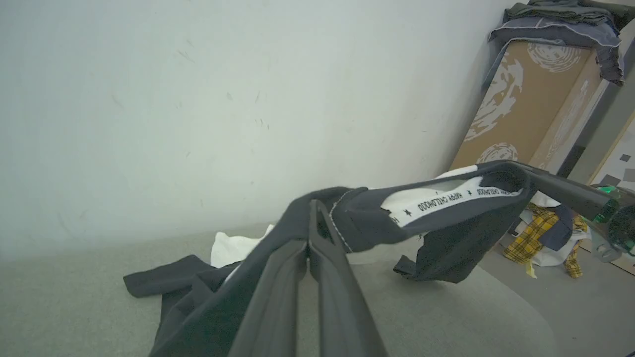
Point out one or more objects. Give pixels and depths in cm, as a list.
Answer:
- matt cardboard box (516, 99): 90.7 cm

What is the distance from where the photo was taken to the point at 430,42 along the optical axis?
775mm

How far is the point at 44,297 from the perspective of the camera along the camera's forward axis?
0.994ft

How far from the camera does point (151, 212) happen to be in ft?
1.769

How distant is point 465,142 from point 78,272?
1276 millimetres

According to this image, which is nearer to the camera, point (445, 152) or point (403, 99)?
point (403, 99)

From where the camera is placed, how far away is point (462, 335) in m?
0.382

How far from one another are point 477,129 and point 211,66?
41.26 inches

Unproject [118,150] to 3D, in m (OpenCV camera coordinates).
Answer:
(-0.374, -0.043, 0.458)

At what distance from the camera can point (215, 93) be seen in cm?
50.6

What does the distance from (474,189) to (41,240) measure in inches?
28.00

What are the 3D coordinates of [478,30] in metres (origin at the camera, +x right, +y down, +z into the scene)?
(0.611, -0.530, 0.884)

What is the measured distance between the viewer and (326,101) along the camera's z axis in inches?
25.97

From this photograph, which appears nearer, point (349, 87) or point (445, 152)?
point (349, 87)

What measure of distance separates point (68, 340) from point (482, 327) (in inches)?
23.19

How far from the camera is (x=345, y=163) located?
799mm

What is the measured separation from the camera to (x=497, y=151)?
3.161 ft
